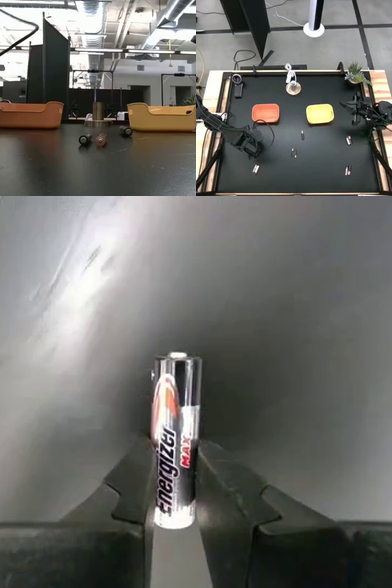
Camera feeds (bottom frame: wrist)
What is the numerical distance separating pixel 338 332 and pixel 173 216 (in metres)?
0.067

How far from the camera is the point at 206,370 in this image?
0.121 metres

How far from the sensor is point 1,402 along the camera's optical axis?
113 mm

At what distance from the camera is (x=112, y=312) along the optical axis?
0.115 metres

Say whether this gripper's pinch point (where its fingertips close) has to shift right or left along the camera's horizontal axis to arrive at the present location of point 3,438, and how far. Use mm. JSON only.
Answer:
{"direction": "left", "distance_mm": 60}

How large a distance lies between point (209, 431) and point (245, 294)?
0.156 feet

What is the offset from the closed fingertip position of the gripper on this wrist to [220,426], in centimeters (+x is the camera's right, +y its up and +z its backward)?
(1.5, 0.8, -1.4)

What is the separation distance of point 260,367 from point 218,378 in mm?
15

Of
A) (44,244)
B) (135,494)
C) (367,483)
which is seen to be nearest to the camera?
(135,494)

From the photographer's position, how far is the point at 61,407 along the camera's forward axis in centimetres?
11.6

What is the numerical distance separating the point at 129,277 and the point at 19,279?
0.122 ft

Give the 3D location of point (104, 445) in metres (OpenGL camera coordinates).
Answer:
(-0.032, -0.019, -0.120)

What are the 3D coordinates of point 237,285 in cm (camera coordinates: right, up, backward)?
(1.3, 3.5, -12.0)

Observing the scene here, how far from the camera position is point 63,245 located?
11.0 cm

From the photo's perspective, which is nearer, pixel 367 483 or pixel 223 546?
pixel 223 546

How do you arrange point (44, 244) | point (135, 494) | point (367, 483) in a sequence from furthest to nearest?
1. point (367, 483)
2. point (44, 244)
3. point (135, 494)

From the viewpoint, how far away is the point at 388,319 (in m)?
0.129

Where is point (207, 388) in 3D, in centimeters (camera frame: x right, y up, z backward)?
(0.3, 0.1, -12.1)

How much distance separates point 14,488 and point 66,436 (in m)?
0.027

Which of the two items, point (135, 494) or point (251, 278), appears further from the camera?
point (251, 278)

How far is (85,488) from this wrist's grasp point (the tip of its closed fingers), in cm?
3.7

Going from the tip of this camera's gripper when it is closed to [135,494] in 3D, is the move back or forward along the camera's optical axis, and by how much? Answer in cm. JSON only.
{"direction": "back", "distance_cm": 4.2}

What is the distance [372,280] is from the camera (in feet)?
0.416

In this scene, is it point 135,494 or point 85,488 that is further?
point 85,488

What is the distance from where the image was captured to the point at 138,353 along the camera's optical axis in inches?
4.65

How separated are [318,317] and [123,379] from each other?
69mm

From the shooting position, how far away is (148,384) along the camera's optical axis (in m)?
0.119
